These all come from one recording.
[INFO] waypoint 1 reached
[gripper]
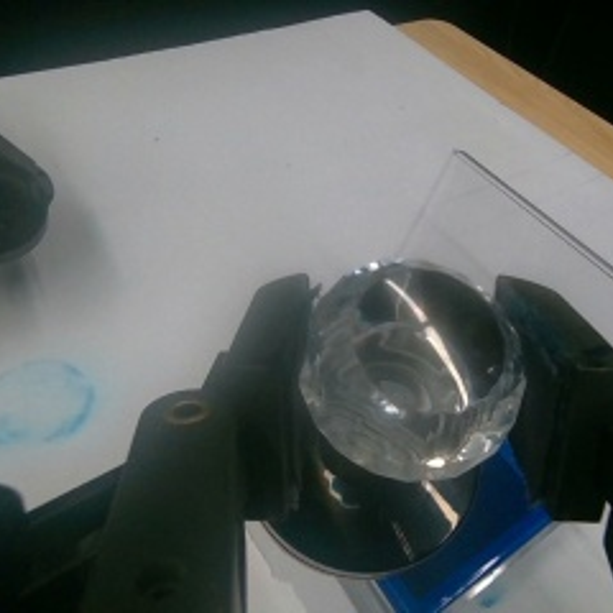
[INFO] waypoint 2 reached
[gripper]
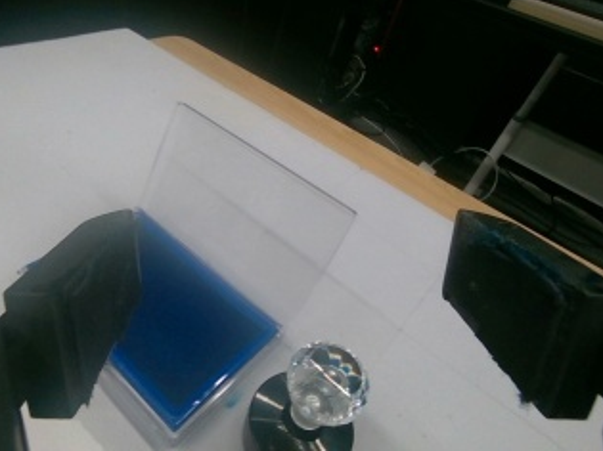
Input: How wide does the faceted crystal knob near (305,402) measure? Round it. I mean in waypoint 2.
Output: ~0.03 meters.
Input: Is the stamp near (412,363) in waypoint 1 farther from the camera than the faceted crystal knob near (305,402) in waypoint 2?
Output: No.
